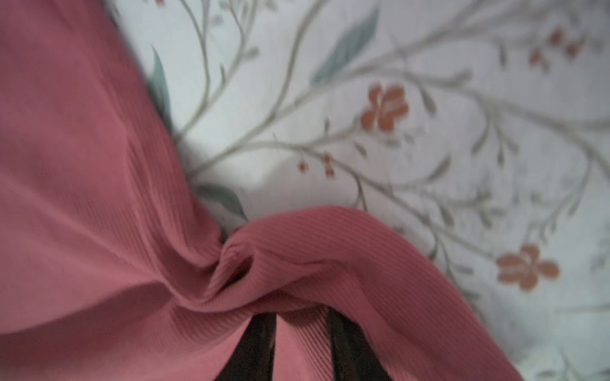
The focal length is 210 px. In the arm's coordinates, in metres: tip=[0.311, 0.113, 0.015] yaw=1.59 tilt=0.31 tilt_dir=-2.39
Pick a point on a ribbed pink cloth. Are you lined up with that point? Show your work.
Ribbed pink cloth: pixel (147, 232)
Going straight down, the gripper lands at: (300, 307)
Error right in the image: about -0.065 m
Error up in the image: about 0.031 m
Image right, in the arm's axes = (cos(yaw), sin(yaw)) = (cos(1.59), sin(1.59)) = (-0.019, 1.000)
Image up, in the arm's axes = (-sin(yaw), cos(yaw)) = (-1.000, -0.019)
Move = error right * image right + error up * image up = -0.065 * (-0.019, 1.000) + 0.031 * (-1.000, -0.019) = (-0.030, -0.066) m
Goal = tip + move = (0.311, 0.113) + (-0.030, -0.066) = (0.281, 0.047) m
Length of the move = sqrt((-0.030)^2 + (-0.066)^2) = 0.072 m
Lined up (within 0.02 m)? 0.072 >= 0.02, so no
